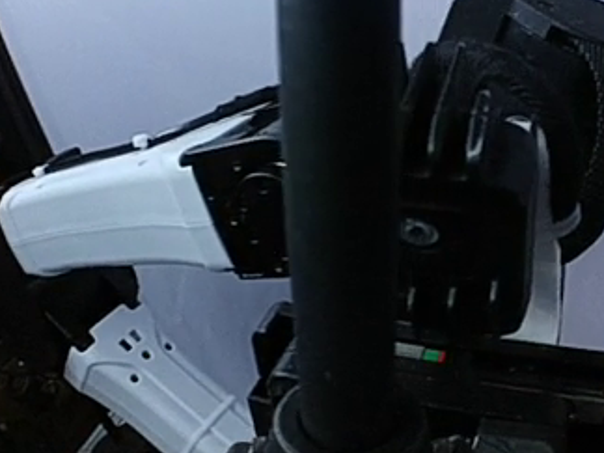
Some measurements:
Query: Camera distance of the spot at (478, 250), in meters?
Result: Roughly 0.096 m
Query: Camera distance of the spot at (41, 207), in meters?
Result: Roughly 0.329 m
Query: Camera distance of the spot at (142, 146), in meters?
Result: Roughly 0.297 m
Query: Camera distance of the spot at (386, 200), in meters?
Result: Roughly 0.063 m
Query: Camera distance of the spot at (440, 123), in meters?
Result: Roughly 0.084 m
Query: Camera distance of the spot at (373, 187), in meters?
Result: Roughly 0.062 m
